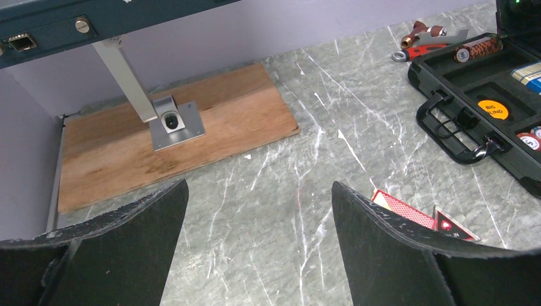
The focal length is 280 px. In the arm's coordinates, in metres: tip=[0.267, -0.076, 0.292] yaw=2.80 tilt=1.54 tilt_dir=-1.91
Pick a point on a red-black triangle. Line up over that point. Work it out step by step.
Red-black triangle: pixel (450, 227)
Going straight down, the gripper lands at: (279, 293)
Gap right in the picture ≈ 0.251 m
Gap up in the picture ≈ 0.083 m
Picture right, in the arm's axes = (cos(yaw), sin(yaw)) = (cos(2.80), sin(2.80)) = (-0.942, 0.335)
Picture up, in the arm's axes = (-sin(yaw), cos(yaw)) = (-0.335, -0.942)
Move = gap right × picture right + gap up × picture up = 0.251 × (-0.942, 0.335) + 0.083 × (-0.335, -0.942) = (-0.264, 0.006) m
New position = tip + move = (0.267, -0.076) + (-0.264, 0.006) = (0.003, -0.070) m
Distance to move = √((-0.264)² + 0.006²) = 0.264 m
Lined up before the move (within 0.02 m)? 0.264 ≥ 0.02, so no
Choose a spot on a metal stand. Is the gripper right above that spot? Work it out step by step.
Metal stand: pixel (173, 120)
Going straight down, the gripper lands at: (279, 293)
Gap right in the picture ≈ -0.187 m
Gap up in the picture ≈ 0.275 m
Picture right, in the arm's axes = (cos(yaw), sin(yaw)) = (cos(2.80), sin(2.80)) = (-0.942, 0.335)
Picture up, in the arm's axes = (-sin(yaw), cos(yaw)) = (-0.335, -0.942)
Move = gap right × picture right + gap up × picture up = -0.187 × (-0.942, 0.335) + 0.275 × (-0.335, -0.942) = (0.084, -0.322) m
New position = tip + move = (0.267, -0.076) + (0.084, -0.322) = (0.351, -0.398) m
Distance to move = √(0.084² + (-0.322)²) = 0.333 m
Lined up (within 0.02 m)? 0.333 ≥ 0.02, so no
